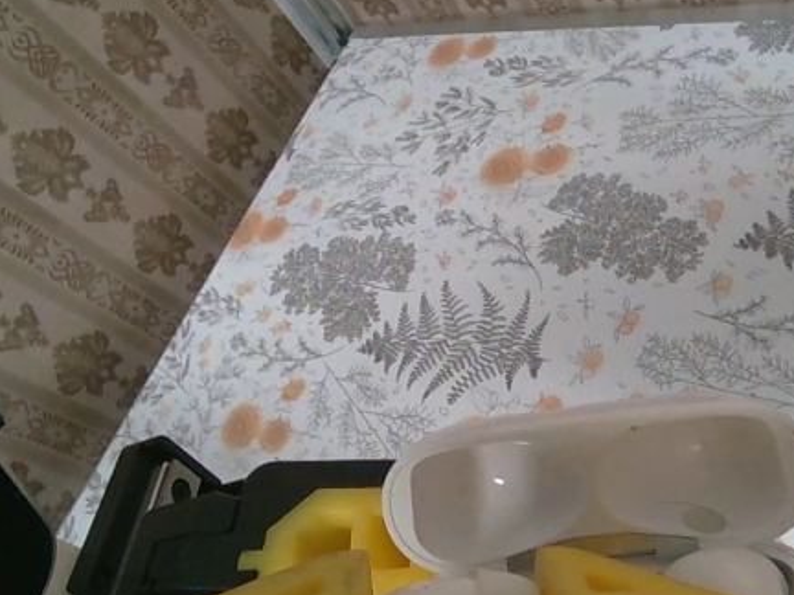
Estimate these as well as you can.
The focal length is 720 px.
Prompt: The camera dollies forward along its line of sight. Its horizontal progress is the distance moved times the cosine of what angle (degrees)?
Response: 46

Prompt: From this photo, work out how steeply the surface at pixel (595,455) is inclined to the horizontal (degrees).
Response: 45

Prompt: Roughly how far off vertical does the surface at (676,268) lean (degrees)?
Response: 90

